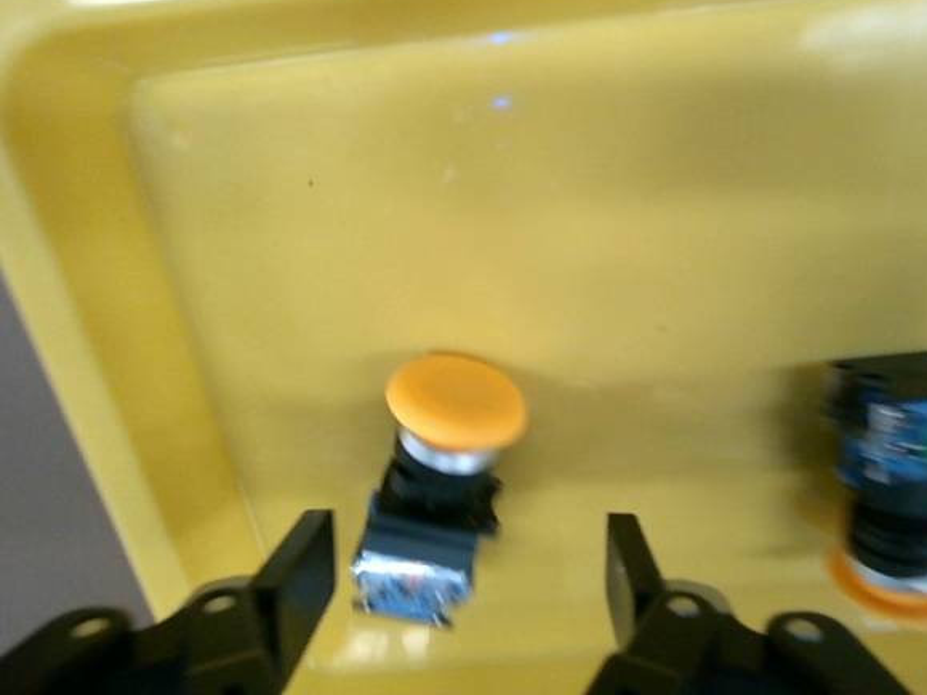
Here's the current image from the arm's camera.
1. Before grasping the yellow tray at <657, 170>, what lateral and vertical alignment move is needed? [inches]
1.9 in right, then 3.8 in up
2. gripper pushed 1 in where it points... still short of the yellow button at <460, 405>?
no
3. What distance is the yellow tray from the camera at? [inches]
6.6 in
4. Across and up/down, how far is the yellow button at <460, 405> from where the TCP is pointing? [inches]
0.2 in left, then 1.3 in up
